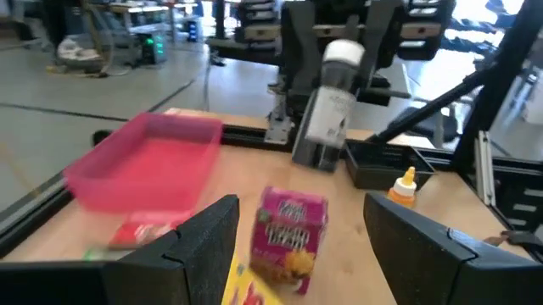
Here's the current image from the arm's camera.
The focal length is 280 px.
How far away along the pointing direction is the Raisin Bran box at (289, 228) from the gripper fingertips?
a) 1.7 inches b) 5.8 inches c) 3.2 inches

b

